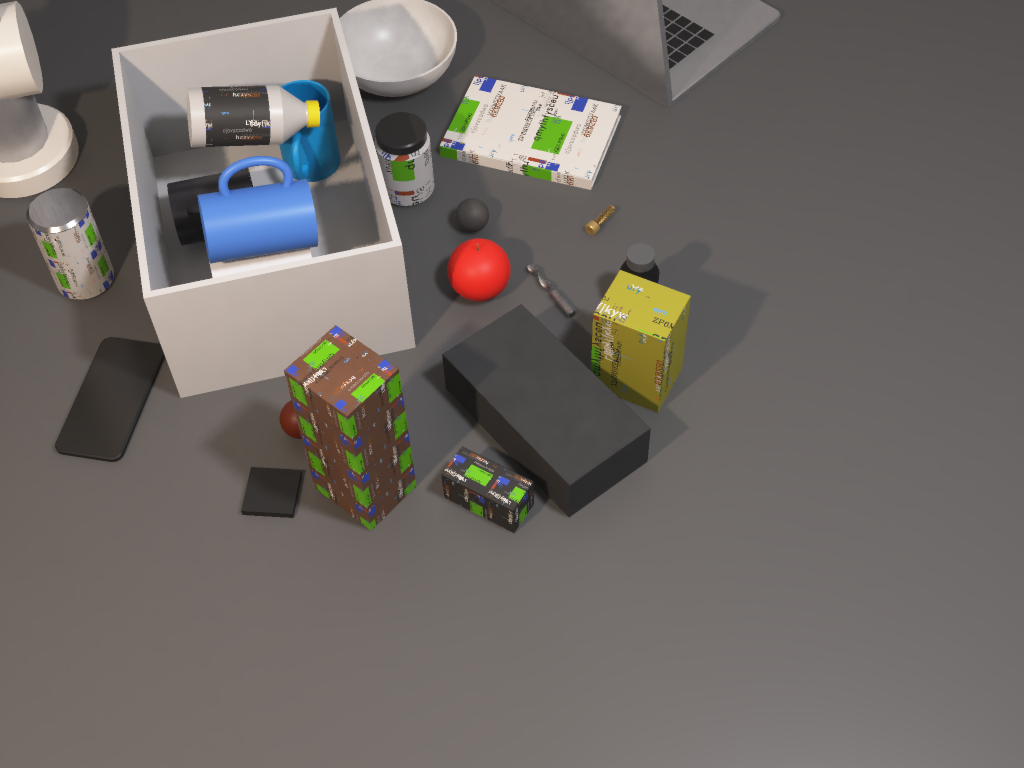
1. How far is the ball at [472, 215] away from the bowl at [398, 45]?
A: 59 centimetres B: 34 centimetres
B: 34 centimetres
2. How much distance separates the camera from the ball at [472, 215]?
A: 98 centimetres B: 162 centimetres C: 268 centimetres
B: 162 centimetres
3. Of the bowl at [398, 45] and the mug at [258, 215], which is a longer way from the camera?
A: the bowl B: the mug
A: the bowl
